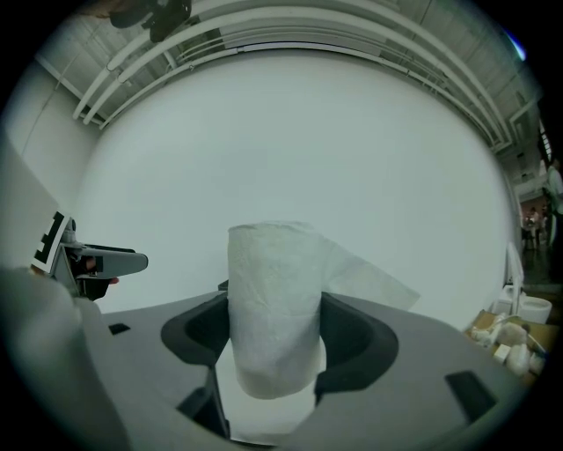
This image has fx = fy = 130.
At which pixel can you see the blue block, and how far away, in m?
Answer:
not in this picture
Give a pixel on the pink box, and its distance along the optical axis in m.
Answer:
not found
